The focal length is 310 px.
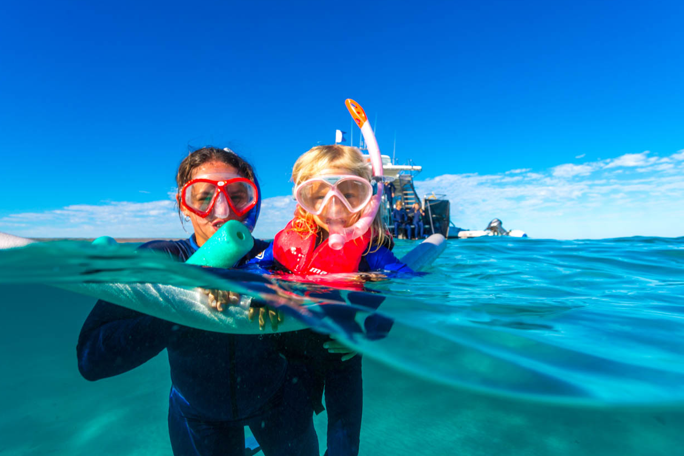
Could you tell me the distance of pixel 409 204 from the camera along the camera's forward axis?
31568mm

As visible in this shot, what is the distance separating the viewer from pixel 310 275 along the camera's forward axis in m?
2.66

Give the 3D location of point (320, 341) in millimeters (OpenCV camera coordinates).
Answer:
(-151, 789, 2153)

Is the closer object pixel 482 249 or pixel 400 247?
pixel 482 249

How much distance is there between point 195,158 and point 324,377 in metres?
2.14

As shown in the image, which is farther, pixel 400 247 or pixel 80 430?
pixel 400 247

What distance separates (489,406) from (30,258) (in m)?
3.41

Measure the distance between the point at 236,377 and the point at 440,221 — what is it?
33272 millimetres

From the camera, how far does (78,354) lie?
1.75 m

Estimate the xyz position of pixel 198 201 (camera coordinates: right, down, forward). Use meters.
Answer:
(-1.15, -0.21, 2.42)

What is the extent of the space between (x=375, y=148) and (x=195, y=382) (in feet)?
7.83

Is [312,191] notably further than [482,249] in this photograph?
No

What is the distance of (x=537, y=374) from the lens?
1487mm

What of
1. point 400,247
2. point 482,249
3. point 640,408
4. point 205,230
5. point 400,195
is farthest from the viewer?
point 400,195

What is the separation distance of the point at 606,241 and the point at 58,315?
652 inches

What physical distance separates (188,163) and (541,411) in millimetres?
3461

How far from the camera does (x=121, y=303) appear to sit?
1607 mm

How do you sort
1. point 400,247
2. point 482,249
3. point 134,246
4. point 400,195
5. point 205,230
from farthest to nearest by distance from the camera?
point 400,195 → point 400,247 → point 482,249 → point 205,230 → point 134,246

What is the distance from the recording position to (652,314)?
2592 mm

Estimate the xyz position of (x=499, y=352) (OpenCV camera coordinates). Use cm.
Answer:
(81, 64, 161)

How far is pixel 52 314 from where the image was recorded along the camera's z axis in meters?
3.03

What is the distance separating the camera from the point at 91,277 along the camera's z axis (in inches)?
59.8

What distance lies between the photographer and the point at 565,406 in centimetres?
167
